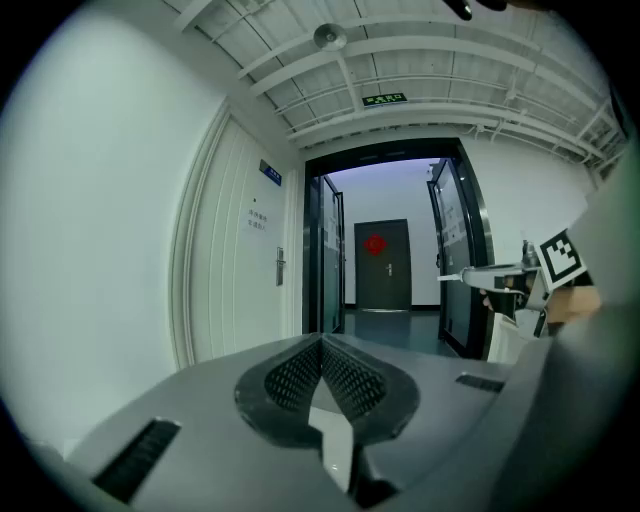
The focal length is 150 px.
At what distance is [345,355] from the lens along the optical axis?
3.08 inches

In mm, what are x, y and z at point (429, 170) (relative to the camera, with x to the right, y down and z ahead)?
(3127, -2455, 3363)

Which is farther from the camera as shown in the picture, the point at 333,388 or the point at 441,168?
the point at 441,168

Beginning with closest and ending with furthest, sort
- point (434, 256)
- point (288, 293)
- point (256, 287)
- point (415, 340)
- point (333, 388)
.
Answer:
point (333, 388) < point (256, 287) < point (288, 293) < point (415, 340) < point (434, 256)

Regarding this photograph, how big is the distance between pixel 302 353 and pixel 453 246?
2.095m

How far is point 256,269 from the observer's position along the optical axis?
1029 millimetres

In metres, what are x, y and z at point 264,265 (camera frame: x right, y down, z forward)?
(-0.413, 0.064, 1.108)

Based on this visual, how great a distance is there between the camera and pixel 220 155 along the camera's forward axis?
0.733 meters

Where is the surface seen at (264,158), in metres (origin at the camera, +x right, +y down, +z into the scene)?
(-0.462, -0.840, 1.110)

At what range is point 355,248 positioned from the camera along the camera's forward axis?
391.8 centimetres

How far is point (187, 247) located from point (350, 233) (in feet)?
12.387

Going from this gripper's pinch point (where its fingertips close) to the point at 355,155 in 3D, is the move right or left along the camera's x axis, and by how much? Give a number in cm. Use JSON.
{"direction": "right", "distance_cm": 43.0}

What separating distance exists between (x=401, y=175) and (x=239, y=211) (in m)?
4.426

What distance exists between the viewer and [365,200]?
3945 millimetres

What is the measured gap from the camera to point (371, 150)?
4.875 ft

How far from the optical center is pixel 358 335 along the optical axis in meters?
2.130

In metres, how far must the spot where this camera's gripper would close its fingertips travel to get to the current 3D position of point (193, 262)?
0.803

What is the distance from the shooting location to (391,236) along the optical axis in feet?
11.859

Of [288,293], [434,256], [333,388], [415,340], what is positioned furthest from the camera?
[434,256]

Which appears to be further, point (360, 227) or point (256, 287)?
point (360, 227)

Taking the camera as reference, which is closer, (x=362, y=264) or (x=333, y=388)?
(x=333, y=388)

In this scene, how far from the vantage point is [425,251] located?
3274 mm

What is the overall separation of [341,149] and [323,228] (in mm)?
1030

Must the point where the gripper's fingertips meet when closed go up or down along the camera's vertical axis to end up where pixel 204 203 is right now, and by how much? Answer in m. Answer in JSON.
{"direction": "up", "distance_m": 0.341}

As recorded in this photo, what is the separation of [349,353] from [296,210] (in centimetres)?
154.0

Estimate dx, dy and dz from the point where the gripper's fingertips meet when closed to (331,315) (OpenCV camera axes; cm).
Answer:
(15.0, 68.1, 170.6)

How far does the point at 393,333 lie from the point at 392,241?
90.76 inches
